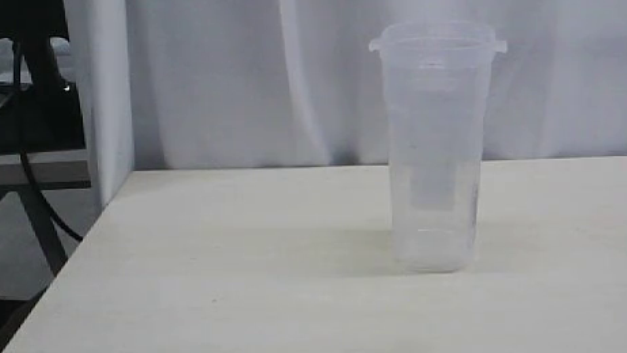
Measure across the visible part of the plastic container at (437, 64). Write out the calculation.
Physical span ≈ 17.9 cm
Edges: (437, 23), (437, 270)
Apparent span = 270 - 23 = 247 px
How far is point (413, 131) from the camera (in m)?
0.450
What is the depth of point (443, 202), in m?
0.478
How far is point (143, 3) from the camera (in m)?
0.591
